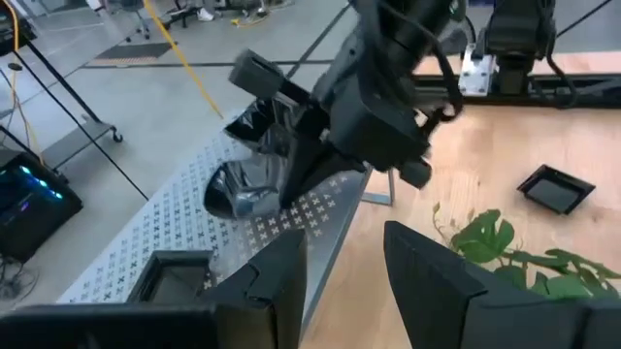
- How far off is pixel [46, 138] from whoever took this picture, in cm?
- Roughly 264 centimetres.
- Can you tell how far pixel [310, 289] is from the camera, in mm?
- Somewhere near 232 millimetres.
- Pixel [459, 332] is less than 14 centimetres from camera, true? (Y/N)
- Y
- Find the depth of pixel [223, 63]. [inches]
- That's 121 inches.
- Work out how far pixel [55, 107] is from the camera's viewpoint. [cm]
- It's roughly 308 centimetres from the lens.
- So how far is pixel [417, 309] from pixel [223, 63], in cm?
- About 335 centimetres apart.
